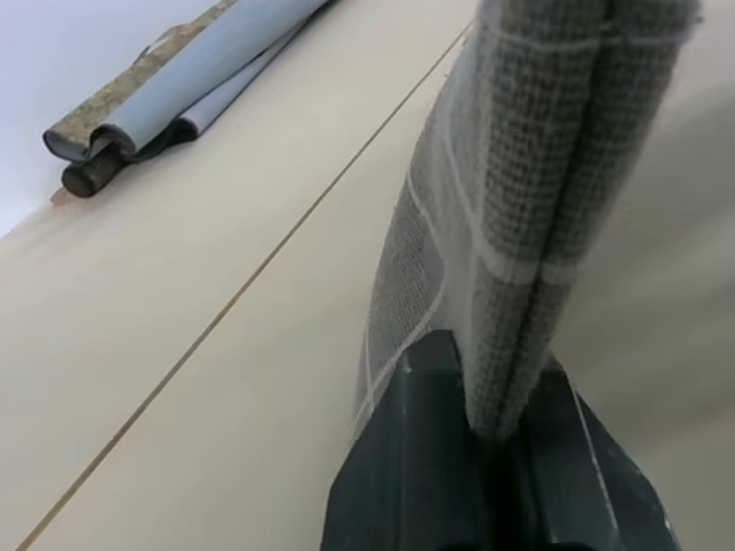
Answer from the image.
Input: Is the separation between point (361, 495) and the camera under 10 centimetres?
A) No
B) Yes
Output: B
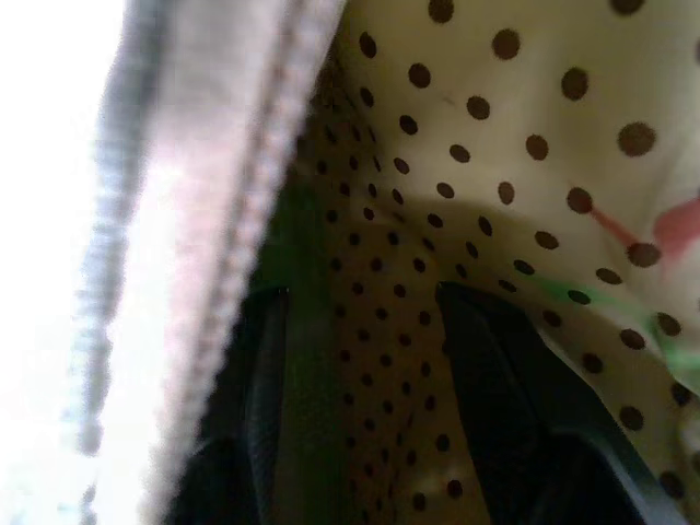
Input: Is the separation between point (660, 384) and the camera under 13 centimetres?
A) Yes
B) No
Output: A
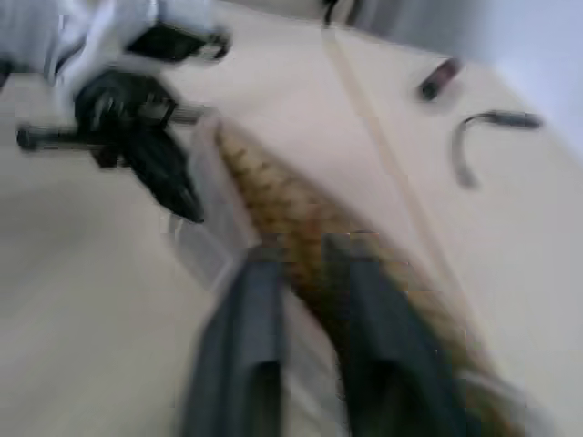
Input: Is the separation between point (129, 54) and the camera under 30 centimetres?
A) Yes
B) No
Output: A
